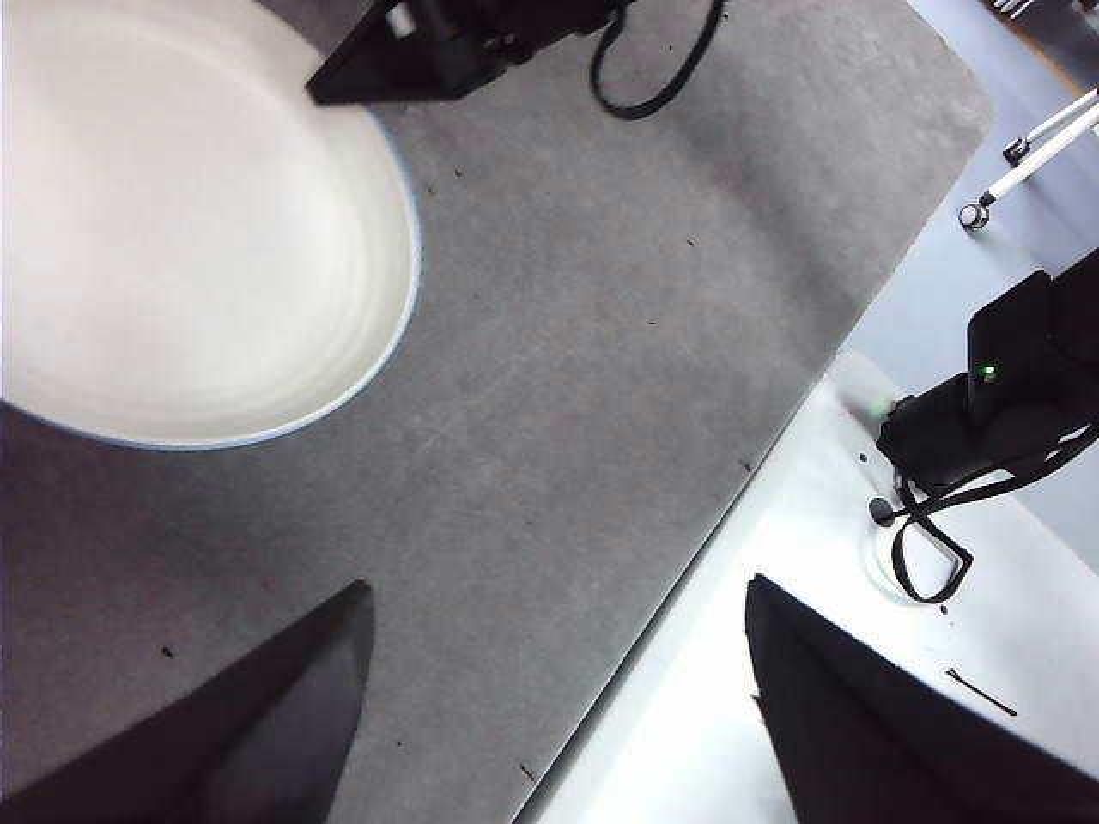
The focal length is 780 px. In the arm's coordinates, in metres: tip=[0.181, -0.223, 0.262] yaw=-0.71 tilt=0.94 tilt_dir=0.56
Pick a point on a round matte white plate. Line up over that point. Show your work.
Round matte white plate: pixel (212, 236)
Spot straight below the gripper: (344, 765)
Error right in the picture ≈ -0.088 m
Error up in the picture ≈ 0.182 m
Picture right, in the arm's axes = (cos(yaw), sin(yaw)) = (cos(-0.71), sin(-0.71)) = (0.758, -0.652)
Picture up, in the arm's axes = (-sin(yaw), cos(yaw)) = (0.652, 0.758)
Move = error right × picture right + error up × picture up = -0.088 × (0.758, -0.652) + 0.182 × (0.652, 0.758) = (0.052, 0.195) m
New position = tip + move = (0.181, -0.223) + (0.052, 0.195) = (0.233, -0.028) m
Distance to move = √(0.052² + 0.195²) = 0.202 m
Already lined up (within 0.02 m)? 0.202 ≥ 0.02, so no
